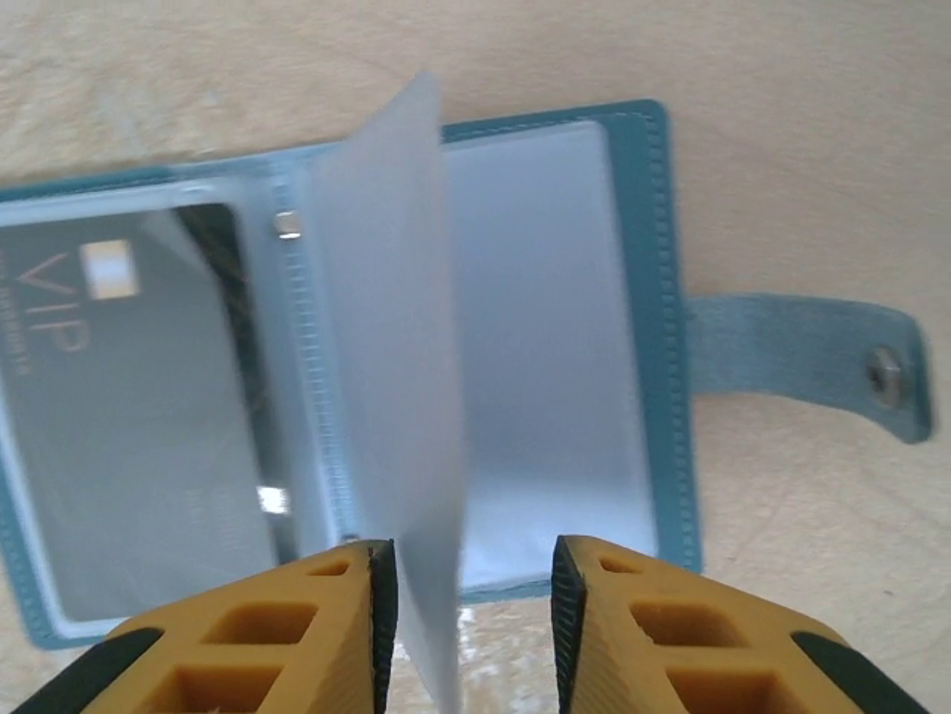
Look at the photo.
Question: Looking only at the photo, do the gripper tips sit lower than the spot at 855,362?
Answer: yes

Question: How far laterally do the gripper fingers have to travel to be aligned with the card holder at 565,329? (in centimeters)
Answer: 1.9 centimetres right

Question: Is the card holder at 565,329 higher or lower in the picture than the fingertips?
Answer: higher

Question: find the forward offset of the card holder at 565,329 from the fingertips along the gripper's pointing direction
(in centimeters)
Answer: around 4.9 centimetres

